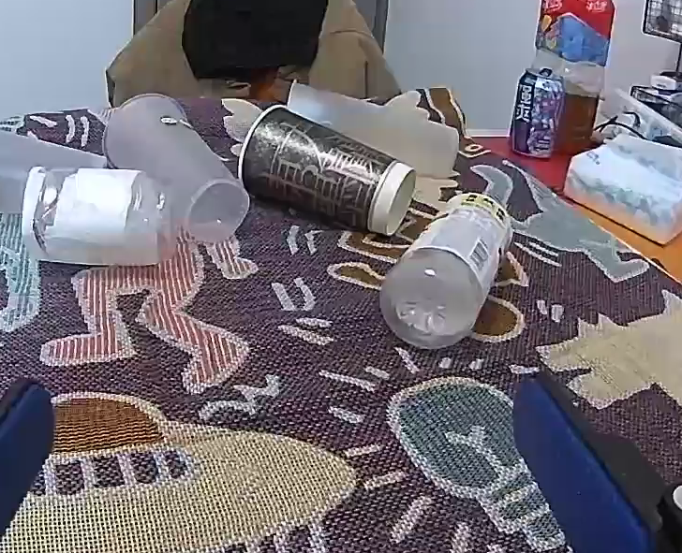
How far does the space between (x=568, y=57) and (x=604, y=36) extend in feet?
0.217

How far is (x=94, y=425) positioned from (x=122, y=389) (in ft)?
0.107

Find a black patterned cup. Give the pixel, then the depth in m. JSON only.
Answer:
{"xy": [324, 181], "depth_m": 0.467}

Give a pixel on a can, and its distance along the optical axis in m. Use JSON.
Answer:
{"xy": [537, 109], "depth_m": 0.708}

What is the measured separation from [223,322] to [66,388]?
0.368 ft

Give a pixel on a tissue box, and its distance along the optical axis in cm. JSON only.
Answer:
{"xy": [632, 181], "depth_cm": 56.9}

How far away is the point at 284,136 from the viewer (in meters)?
0.475

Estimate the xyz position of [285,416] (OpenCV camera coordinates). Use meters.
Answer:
(-0.029, 0.075, 0.300)

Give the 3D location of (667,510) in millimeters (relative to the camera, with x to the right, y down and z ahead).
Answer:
(49, 35, 70)

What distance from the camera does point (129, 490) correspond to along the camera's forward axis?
244mm

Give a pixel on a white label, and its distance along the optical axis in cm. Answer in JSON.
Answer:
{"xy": [93, 213], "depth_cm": 36.0}

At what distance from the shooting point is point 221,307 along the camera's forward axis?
1.249 feet

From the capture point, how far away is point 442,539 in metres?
0.248

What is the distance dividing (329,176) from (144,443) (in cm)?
27.1

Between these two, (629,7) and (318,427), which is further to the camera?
(629,7)

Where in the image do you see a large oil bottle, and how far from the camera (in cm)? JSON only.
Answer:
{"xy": [576, 30], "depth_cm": 69.2}

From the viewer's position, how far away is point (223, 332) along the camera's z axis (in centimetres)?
35.1

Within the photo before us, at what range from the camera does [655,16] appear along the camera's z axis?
0.822 metres

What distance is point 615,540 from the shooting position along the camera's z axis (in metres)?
0.074

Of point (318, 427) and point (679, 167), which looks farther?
point (679, 167)

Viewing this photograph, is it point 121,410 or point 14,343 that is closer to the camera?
point 121,410

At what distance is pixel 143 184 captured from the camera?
379mm

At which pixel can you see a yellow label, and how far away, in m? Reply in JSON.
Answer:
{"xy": [483, 205], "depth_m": 0.417}
